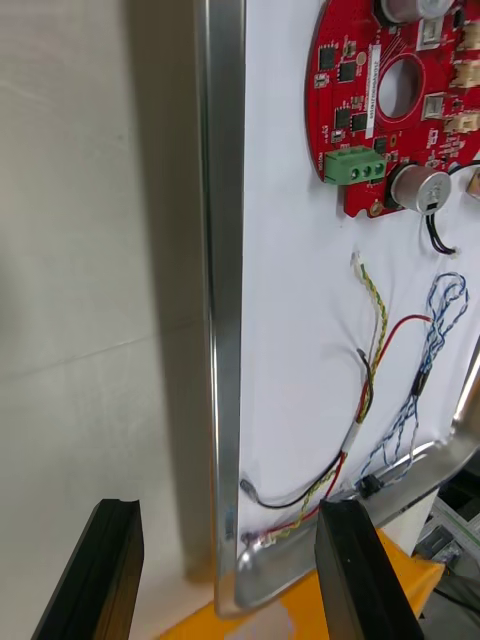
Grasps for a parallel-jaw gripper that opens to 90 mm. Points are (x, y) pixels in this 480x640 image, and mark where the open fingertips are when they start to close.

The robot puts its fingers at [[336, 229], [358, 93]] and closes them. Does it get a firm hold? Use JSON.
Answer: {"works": true}

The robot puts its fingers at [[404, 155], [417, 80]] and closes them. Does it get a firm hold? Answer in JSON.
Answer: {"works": false, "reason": "misses"}

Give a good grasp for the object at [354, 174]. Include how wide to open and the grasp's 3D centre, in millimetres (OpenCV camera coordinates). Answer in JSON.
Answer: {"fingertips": [[347, 209], [357, 118]], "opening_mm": 31, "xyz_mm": [43, -55, 140]}

